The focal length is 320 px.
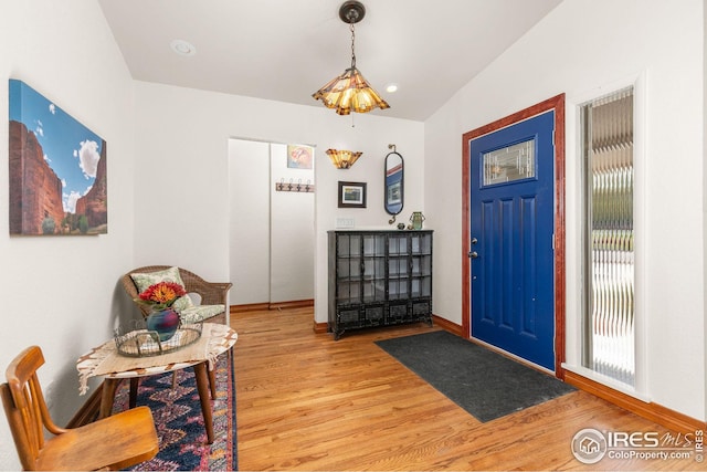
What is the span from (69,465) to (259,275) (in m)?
3.96

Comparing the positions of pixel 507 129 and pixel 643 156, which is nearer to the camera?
pixel 643 156

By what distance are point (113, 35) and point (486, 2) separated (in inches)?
120

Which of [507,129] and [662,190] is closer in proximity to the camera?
[662,190]

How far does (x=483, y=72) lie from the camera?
341 cm

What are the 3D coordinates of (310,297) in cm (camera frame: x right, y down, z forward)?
(-71, 103, 534)

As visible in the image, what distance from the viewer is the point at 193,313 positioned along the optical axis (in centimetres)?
281

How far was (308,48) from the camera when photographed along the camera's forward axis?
2.94 m

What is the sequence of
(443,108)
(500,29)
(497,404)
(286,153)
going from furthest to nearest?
(286,153), (443,108), (500,29), (497,404)

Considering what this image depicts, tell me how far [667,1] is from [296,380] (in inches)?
143

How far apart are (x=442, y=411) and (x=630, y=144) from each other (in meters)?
2.25

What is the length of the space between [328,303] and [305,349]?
73 centimetres

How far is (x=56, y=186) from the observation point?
5.57 ft

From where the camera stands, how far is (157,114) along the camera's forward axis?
11.0 ft

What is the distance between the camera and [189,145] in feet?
11.3

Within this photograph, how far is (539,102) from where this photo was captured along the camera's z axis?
2828 millimetres

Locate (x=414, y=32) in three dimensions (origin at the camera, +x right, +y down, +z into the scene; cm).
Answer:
(54, -179, 284)

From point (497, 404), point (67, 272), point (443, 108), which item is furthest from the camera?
point (443, 108)

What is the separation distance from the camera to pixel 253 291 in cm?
503

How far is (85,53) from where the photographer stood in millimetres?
2098

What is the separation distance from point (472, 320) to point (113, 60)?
13.8 ft

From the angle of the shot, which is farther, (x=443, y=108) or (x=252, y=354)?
(x=443, y=108)

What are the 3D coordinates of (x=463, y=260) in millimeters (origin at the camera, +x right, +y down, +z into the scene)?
(1270, 281, 3719)
